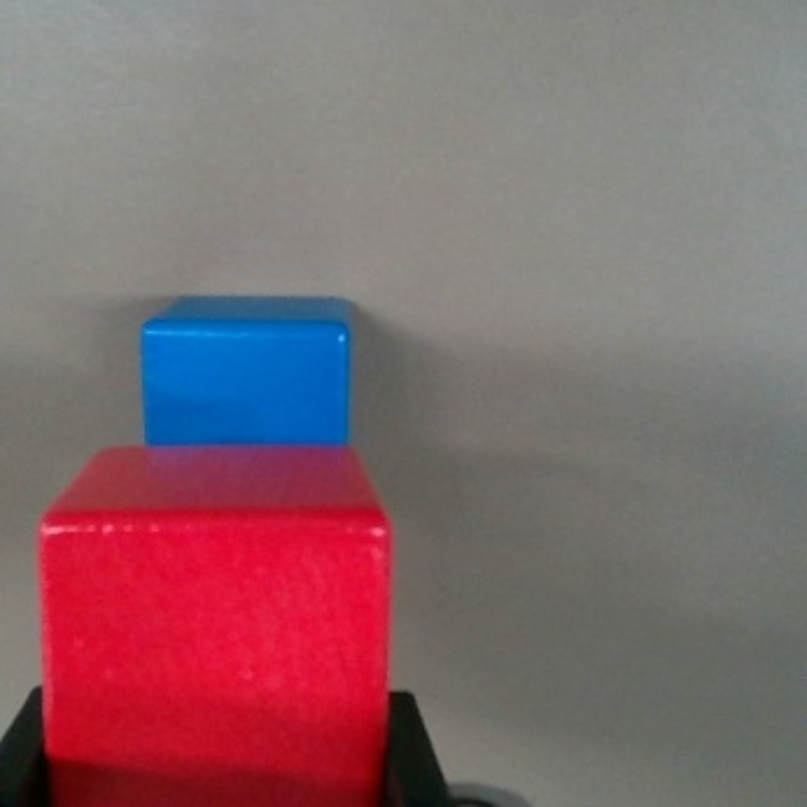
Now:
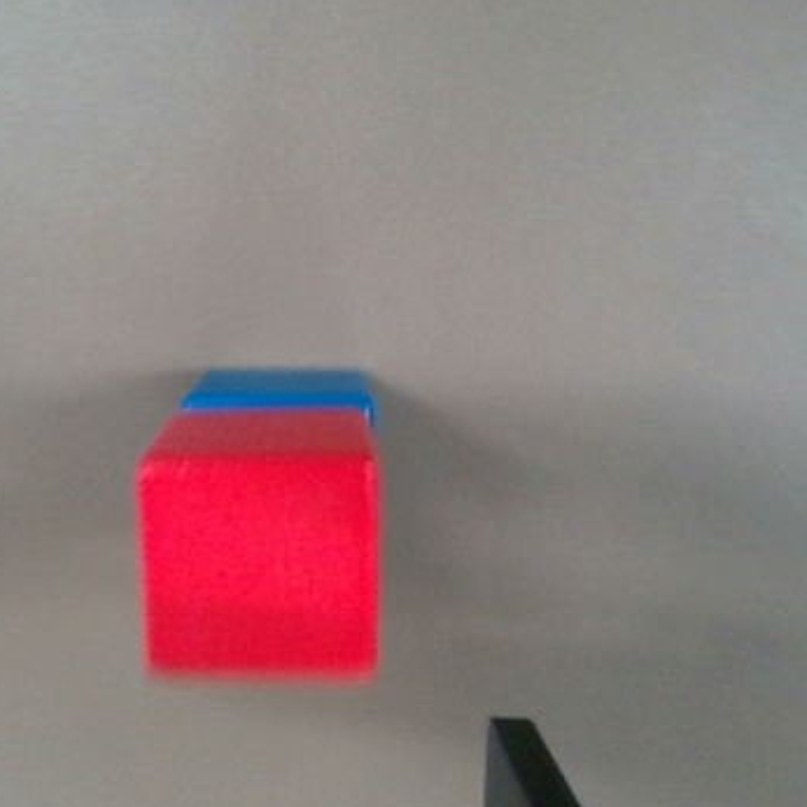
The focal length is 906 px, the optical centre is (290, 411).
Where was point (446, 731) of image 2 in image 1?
[430, 676]
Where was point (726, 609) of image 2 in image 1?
[727, 554]
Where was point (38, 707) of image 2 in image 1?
[10, 646]
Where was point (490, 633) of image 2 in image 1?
[478, 575]
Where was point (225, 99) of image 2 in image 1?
[198, 0]
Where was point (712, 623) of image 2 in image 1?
[711, 568]
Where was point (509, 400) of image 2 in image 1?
[501, 329]
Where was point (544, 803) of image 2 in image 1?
on the gripper
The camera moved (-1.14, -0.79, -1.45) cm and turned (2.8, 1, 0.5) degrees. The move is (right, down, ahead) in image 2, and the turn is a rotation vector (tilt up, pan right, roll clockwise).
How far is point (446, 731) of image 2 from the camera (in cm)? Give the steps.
Same point in image 1: (430, 676)
Lens distortion: small
With the camera's turn undone = (430, 676) rotated by (-2.8, -1, -0.5) degrees = (418, 723)
Disparity in x = 418 − 446 = -28 px
Pixels from centre = 418 − 290 = 128 px
Depth = (focal length × move right − pixels from centre × move ahead) / disparity = (906 × (-1.14) − 128 × (-1.45)) / (-28) = (-1032.84 − (-185.6)) / (-28) = -847.24 / (-28) = 30.3 cm
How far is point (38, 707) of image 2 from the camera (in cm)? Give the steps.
Same point in image 1: (10, 646)
Lens distortion: small
With the camera's turn undone = (10, 646) rotated by (-2.8, -1, -0.5) degrees = (-9, 698)
Disparity in x = -9 − 38 = -47 px
Pixels from centre = -9 − 290 = -299 px
Depth = (focal length × move right − pixels from centre × move ahead) / disparity = (906 × (-1.14) − (-299) × (-1.45)) / (-47) = (-1032.84 − 433.55) / (-47) = -1466.39 / (-47) = 31.2 cm
